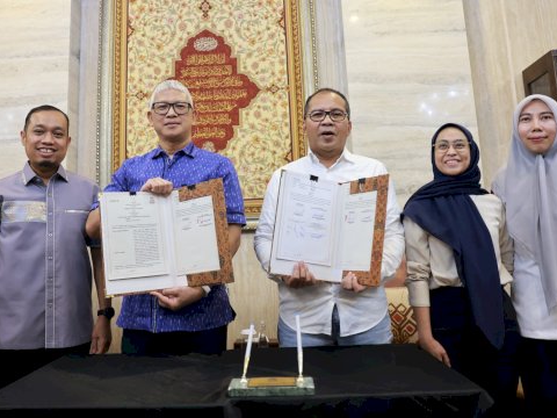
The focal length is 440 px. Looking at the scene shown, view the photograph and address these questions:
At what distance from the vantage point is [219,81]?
126 inches

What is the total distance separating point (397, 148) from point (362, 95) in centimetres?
43

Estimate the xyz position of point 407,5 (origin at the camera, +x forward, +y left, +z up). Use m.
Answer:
(3.11, -0.89, 1.41)

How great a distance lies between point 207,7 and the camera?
3266mm

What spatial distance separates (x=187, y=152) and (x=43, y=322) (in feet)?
2.79

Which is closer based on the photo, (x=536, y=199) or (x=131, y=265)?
(x=131, y=265)

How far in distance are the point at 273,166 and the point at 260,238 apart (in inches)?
60.2

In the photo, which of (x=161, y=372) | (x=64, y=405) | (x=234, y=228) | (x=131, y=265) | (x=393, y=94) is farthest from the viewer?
(x=393, y=94)

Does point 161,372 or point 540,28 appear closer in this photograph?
point 161,372

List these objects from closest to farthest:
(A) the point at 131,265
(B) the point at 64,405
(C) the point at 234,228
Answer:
1. (B) the point at 64,405
2. (A) the point at 131,265
3. (C) the point at 234,228

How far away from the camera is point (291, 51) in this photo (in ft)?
10.5

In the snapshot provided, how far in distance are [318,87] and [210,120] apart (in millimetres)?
806

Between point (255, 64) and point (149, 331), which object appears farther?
point (255, 64)

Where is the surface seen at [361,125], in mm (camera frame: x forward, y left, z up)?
(3020, -558, 561)

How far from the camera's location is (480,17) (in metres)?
3.26

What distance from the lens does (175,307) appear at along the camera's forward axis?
138cm

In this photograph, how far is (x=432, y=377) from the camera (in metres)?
1.00

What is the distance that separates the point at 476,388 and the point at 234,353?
63 cm

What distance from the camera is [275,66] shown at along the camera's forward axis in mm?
3200

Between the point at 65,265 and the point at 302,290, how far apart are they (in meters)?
0.93

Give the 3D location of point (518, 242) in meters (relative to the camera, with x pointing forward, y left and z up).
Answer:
(1.70, -0.89, -0.12)

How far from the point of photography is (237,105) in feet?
10.4

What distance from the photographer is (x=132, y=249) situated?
1321mm
